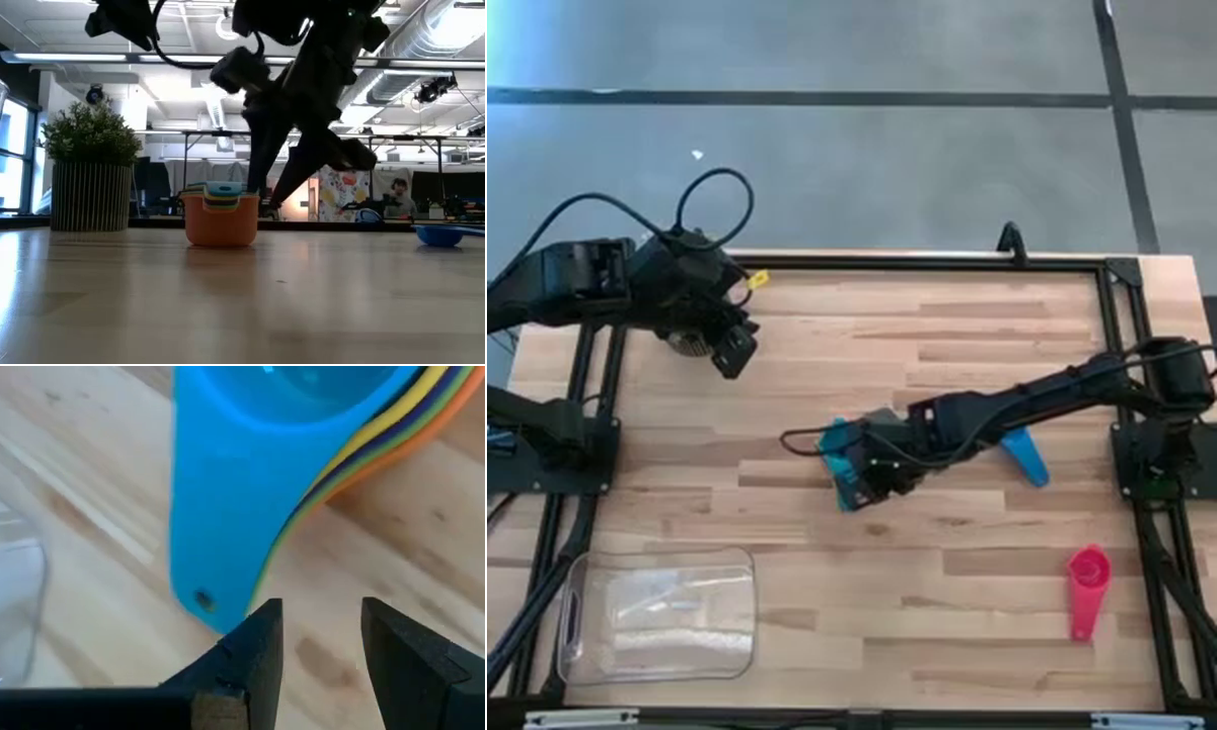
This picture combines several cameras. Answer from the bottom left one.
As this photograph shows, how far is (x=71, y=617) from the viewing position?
264 mm

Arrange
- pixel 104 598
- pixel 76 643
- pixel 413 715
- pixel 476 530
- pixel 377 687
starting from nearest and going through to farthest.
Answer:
pixel 413 715 < pixel 377 687 < pixel 476 530 < pixel 104 598 < pixel 76 643

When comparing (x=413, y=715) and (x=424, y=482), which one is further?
(x=424, y=482)

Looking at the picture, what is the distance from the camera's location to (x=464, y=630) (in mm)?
130

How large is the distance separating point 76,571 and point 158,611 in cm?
7.0

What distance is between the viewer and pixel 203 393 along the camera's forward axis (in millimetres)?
86

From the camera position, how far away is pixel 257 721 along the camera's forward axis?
0.066 m

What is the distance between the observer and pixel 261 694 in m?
0.069

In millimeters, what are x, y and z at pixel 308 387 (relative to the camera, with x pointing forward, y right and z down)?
(140, 26, -64)

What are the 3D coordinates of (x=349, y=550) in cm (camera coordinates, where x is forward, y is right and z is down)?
(14.8, 4.6, 0.1)

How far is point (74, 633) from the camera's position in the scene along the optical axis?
0.871 feet

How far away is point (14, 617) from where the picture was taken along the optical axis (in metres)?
0.297

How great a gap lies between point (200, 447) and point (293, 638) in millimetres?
113

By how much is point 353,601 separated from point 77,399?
0.187 metres

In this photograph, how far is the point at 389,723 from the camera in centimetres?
8.0

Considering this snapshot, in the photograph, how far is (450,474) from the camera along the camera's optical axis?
12.2 centimetres

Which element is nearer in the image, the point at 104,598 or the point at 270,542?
the point at 270,542

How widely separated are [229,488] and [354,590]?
0.086 m

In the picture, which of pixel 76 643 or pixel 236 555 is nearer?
pixel 236 555

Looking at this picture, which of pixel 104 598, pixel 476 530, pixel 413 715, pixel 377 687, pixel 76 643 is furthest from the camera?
pixel 76 643

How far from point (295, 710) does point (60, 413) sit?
0.214 metres

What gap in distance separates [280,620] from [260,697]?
0.089ft

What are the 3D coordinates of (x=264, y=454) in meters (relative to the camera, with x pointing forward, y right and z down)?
(0.084, 0.006, -0.022)
